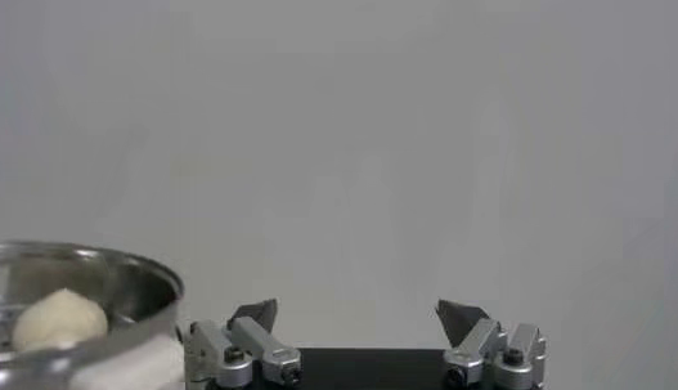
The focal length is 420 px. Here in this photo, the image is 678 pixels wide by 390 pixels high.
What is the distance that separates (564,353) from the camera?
45.6cm

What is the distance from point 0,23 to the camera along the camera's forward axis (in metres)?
0.788

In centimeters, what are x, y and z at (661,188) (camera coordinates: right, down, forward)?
(32.7, -0.6, 42.4)

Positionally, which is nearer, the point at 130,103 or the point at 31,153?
the point at 130,103

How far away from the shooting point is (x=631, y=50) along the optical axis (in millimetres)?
434

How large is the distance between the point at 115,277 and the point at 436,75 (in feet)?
1.429

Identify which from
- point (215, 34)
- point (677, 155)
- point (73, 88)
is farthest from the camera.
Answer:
point (73, 88)

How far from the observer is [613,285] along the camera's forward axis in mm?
439

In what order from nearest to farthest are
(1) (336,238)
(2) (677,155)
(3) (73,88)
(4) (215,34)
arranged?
(2) (677,155), (1) (336,238), (4) (215,34), (3) (73,88)

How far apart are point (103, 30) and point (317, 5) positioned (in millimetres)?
387

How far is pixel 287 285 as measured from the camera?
1.881 ft

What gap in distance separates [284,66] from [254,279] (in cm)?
29.8

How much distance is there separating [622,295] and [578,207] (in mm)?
101

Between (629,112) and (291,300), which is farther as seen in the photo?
(291,300)

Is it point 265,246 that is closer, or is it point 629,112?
point 629,112

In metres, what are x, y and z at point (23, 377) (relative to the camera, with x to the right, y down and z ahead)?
(-0.184, 0.106, 0.240)

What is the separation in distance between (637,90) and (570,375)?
12.19 inches

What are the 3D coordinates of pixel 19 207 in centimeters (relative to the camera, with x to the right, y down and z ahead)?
(-59.0, 2.4, 77.1)

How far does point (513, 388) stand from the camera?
0.144 m

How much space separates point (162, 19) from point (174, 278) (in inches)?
17.04

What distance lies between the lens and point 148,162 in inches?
26.06

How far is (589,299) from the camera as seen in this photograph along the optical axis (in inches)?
17.58

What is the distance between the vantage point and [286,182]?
575mm
